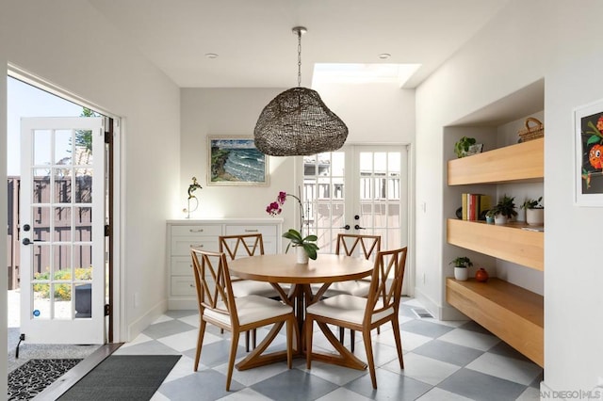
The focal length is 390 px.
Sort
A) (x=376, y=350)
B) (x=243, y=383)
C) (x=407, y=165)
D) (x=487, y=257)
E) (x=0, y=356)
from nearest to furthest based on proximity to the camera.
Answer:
1. (x=0, y=356)
2. (x=243, y=383)
3. (x=376, y=350)
4. (x=487, y=257)
5. (x=407, y=165)

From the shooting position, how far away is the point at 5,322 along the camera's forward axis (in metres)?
2.03

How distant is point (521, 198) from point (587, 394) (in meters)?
1.88

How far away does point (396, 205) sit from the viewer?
5.05 metres

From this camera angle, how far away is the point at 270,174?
4898mm

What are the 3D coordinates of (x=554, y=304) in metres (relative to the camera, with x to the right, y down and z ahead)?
(1.49, 0.61, 2.29)

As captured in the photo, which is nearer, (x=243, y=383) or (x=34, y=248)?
(x=243, y=383)

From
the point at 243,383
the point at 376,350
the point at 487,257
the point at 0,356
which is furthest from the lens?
the point at 487,257

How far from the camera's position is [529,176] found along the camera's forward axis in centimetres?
264

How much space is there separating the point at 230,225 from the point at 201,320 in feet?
5.47

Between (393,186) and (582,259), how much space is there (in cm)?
307

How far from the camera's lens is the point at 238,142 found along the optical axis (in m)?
4.88

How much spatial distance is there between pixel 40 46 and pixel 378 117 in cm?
366

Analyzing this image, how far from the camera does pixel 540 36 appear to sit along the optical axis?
7.93 ft

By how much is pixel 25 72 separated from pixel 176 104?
2.66 meters

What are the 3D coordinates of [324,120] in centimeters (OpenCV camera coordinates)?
(17, -59, 288)

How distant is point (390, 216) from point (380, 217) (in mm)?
136

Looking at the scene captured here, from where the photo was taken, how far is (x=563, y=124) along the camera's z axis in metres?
2.19

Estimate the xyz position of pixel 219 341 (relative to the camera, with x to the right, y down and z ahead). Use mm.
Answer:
(-726, 1241, 3438)

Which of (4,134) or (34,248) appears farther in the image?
(34,248)

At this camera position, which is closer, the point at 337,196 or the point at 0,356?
the point at 0,356

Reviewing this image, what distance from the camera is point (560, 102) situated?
87.4 inches

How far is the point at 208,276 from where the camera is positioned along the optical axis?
14.4 feet
